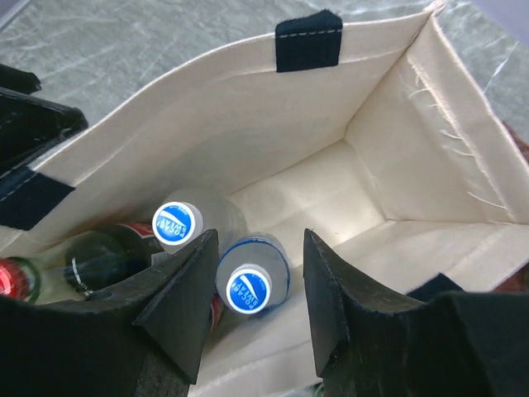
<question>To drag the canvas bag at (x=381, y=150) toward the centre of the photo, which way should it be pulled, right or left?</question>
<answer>Left</answer>
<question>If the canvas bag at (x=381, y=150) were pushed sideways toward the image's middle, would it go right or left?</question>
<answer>Left</answer>
